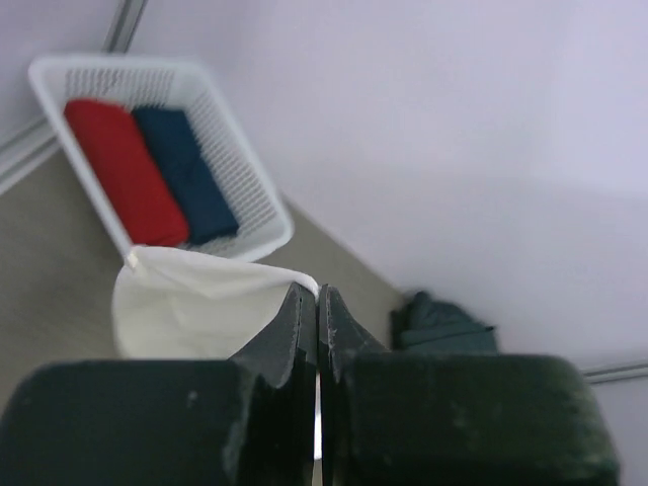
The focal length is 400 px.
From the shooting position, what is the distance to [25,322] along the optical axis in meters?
0.461

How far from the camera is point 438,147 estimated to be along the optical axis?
2.119ft

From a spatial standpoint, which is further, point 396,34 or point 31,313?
point 396,34

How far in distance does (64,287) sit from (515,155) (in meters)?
0.670

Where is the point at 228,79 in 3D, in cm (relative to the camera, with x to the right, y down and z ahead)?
(-16.2, -27.7, 66.2)

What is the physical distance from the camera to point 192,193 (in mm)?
611

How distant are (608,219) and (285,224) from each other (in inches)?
21.03

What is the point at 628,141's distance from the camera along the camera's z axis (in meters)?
0.557

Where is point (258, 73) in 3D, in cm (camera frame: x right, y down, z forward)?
(-10.7, -27.8, 64.0)

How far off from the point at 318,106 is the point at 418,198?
245 mm

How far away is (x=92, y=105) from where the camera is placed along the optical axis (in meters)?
0.556

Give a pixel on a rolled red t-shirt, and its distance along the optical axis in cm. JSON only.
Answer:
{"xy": [122, 172], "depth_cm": 54.7}

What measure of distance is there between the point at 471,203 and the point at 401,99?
228mm

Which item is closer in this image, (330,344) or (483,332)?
(330,344)

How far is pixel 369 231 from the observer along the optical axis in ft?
2.706

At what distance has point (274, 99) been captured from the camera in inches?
26.23

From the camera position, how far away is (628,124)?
54.0 cm

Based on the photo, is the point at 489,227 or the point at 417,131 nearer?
the point at 417,131
